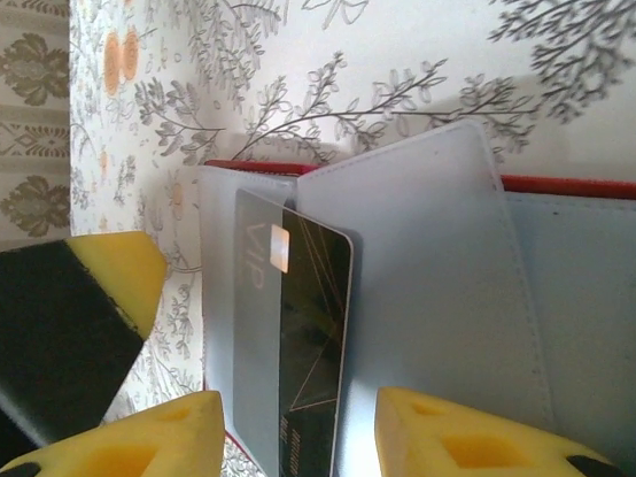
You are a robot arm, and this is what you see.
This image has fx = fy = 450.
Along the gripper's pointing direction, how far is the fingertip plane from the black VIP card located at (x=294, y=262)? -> roughly 0.04 m
